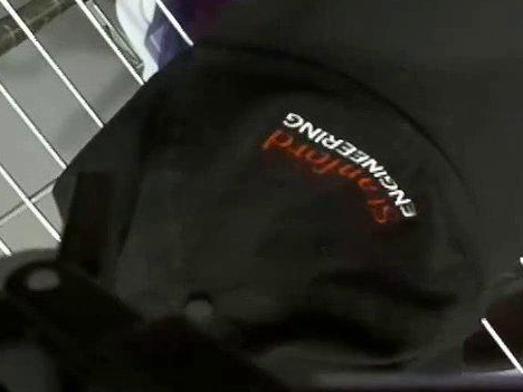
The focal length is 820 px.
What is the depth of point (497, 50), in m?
0.304
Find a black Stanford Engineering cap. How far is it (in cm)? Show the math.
Location: (336, 158)
Edge pixels: (211, 32), (509, 266)
Span in pixels = √((509 - 211)² + (266 - 32)²) = 379 px
True span ≈ 15.2 cm
Depth = focal length × true span / span in pixels = 820 × 15.2 / 379 = 32.9 cm
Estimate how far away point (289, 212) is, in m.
0.330
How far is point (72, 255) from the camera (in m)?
0.126
